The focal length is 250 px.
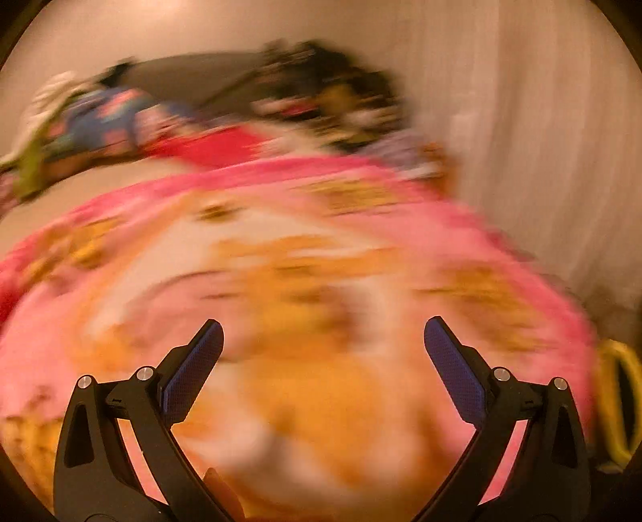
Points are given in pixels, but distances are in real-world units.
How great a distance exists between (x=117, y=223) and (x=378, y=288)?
17.45 inches

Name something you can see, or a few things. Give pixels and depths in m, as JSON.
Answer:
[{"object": "pink blanket", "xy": [305, 281], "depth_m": 0.287}, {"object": "dark headboard", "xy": [189, 76], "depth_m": 1.283}]

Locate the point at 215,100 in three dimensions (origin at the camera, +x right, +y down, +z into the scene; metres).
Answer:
(-0.796, -1.175, 1.474)

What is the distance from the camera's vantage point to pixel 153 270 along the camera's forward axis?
27.3 cm

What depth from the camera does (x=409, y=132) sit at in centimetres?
139.0

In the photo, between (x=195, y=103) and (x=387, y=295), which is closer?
(x=387, y=295)

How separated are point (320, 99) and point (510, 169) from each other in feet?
4.144

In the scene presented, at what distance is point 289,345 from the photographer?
0.718 feet

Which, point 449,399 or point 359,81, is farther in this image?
point 359,81

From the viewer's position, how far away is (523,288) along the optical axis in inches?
12.43

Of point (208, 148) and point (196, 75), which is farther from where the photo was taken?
point (196, 75)

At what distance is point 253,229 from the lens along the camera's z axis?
0.377m

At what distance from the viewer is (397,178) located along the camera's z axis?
609 mm

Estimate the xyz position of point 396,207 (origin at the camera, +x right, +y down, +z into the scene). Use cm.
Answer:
(15.8, -10.1, 49.3)

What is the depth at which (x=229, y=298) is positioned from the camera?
25.5 centimetres

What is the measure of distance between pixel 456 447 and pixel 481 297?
0.710 ft

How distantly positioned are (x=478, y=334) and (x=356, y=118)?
1.612m

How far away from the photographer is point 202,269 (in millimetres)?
290
